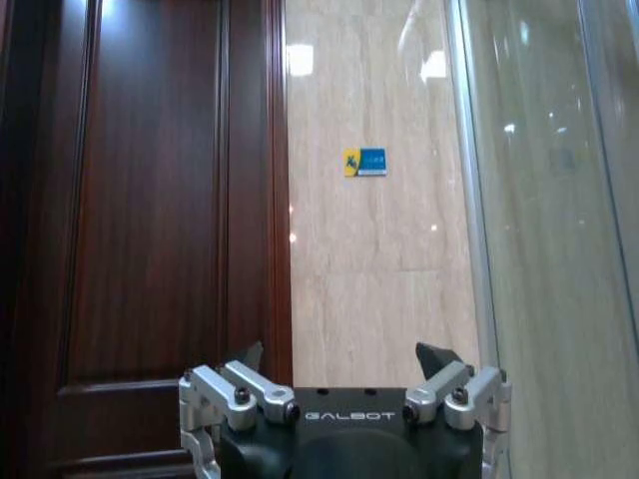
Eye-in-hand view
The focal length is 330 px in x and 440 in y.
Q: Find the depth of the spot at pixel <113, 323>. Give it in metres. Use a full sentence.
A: The spot at pixel <113, 323> sits 0.876 metres from the camera.
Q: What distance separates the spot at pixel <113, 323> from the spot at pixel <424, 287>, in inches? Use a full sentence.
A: Measured in 3D, the distance from the spot at pixel <113, 323> to the spot at pixel <424, 287> is 33.2 inches.
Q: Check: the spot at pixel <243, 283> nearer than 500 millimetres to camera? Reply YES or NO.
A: NO
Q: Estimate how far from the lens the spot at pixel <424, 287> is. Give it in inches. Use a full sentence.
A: Measured from the camera, the spot at pixel <424, 287> is 33.7 inches away.
